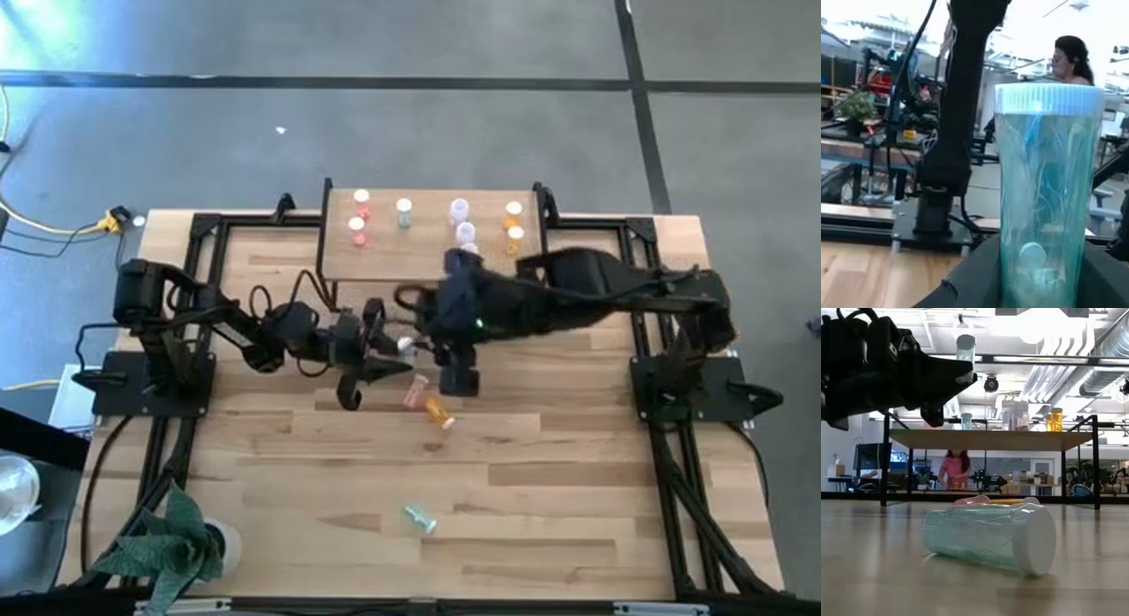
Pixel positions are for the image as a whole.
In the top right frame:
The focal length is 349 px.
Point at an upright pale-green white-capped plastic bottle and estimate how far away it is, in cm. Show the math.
Location: (1038, 204)
Opposite edges: (1000, 208), (1087, 208)
Span in pixels = 1087 − 1000 = 87 px
True span ≈ 2.2 cm
Distance = focal length × true span ÷ span in pixels = 349 × 2.2 ÷ 87 = 8.8 cm
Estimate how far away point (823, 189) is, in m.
1.752
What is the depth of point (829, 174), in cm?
183.2
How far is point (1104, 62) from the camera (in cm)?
453.8
